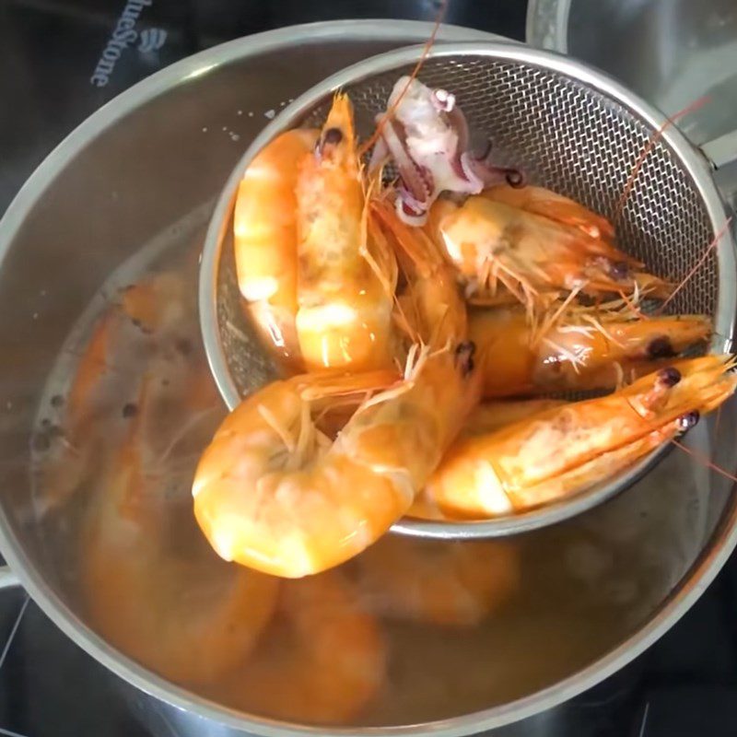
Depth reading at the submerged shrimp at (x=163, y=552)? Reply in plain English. Close to 56.3 centimeters.
